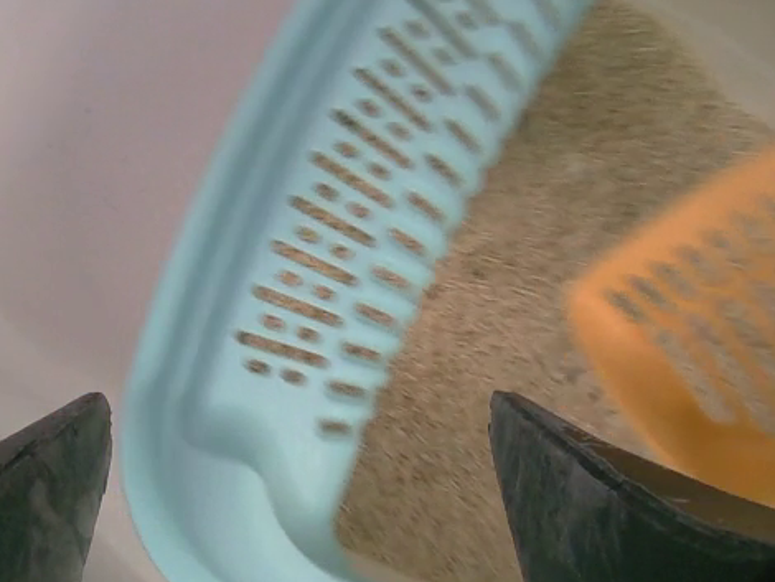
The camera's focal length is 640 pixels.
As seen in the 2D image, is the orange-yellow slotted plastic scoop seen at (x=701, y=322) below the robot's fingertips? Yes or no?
no
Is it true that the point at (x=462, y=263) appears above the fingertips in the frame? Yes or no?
yes
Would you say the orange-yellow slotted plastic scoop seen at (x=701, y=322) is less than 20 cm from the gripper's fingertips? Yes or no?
yes
